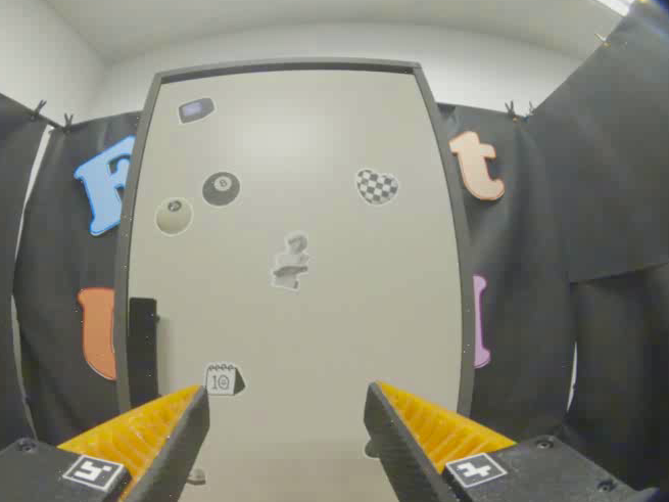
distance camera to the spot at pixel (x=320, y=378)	18 cm
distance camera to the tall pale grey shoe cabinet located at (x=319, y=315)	19 cm
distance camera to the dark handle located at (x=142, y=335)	17 cm
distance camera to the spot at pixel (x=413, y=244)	20 cm
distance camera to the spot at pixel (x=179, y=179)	19 cm
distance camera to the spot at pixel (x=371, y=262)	20 cm
